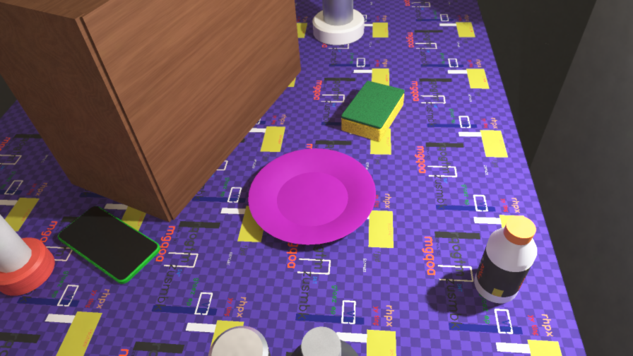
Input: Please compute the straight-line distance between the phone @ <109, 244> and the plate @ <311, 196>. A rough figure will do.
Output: 0.29 m
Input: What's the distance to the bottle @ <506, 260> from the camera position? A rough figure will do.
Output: 0.51 m
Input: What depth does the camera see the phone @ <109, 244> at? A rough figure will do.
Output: 0.65 m
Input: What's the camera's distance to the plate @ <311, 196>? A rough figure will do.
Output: 0.69 m
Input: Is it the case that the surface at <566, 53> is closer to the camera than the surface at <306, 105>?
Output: no
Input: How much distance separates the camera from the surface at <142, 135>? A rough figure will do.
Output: 0.57 m
